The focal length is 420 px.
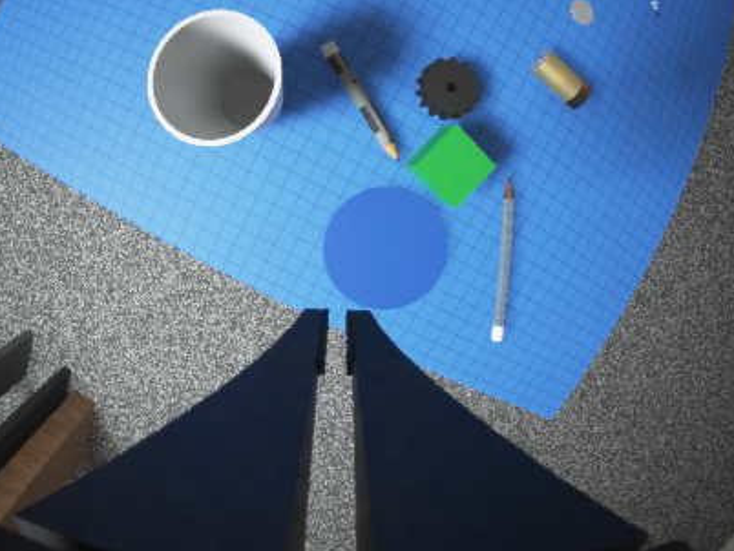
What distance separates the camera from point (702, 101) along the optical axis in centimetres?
32.7

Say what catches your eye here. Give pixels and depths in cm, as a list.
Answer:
- marker (360,99): 29.4 cm
- pencil (504,263): 34.4 cm
- cup (216,79): 27.0 cm
- gear (439,93): 28.7 cm
- coaster (386,249): 33.7 cm
- battery (561,79): 28.8 cm

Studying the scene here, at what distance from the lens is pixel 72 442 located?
1204 millimetres

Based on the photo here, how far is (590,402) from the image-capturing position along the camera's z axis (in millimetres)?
1533

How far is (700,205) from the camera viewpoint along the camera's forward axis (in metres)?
1.335

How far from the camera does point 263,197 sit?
321 millimetres

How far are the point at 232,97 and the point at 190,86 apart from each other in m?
0.057

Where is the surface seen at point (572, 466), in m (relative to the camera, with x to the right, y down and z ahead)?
(0.925, 0.874, 1.637)

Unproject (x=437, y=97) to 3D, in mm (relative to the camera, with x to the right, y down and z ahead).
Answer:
(53, -129, 288)

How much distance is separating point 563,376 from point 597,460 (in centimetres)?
171.1

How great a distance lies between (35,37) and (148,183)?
0.191 meters

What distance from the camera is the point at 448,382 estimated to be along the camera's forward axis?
4.676 ft

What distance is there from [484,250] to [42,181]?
1.427 m

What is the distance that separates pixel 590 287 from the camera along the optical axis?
37.1 centimetres

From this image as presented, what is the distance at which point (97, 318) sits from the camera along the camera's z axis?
1255mm
